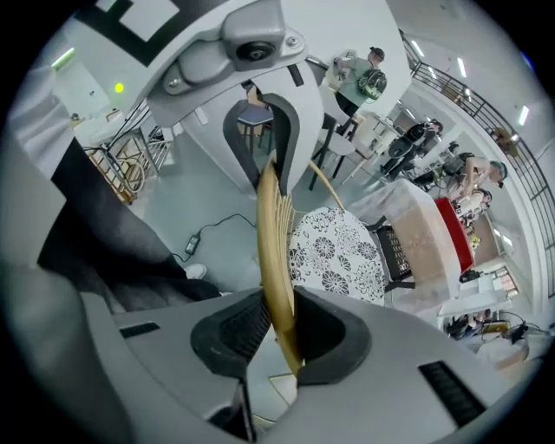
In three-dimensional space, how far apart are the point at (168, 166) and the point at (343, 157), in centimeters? ~177.2 centimeters.
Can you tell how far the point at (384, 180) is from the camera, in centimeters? ~205.5 centimeters.
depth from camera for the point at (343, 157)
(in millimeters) ~1261 millimeters.
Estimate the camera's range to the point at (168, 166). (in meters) ~0.943 meters.
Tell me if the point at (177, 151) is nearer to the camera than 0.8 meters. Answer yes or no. No.
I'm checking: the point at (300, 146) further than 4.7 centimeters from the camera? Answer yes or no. Yes.
